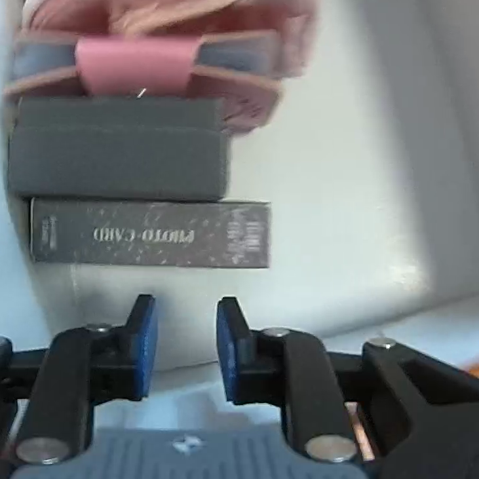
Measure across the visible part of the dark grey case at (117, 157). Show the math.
Real size ≈ 3.9 cm
Opposite edges: (117, 200), (118, 97)
Apparent size = sqrt((118 - 117)^2 + (200 - 97)^2) = 103 px
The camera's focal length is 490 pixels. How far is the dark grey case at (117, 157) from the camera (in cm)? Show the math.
Depth = focal length * real size / apparent size = 490 * 3.9 / 103 = 18.6 cm
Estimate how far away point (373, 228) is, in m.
0.277
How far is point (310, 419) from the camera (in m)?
0.065
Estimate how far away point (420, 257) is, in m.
0.274
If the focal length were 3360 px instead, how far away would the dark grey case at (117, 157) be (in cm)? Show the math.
Depth = focal length * real size / apparent size = 3360 * 3.9 / 103 = 127.2 cm
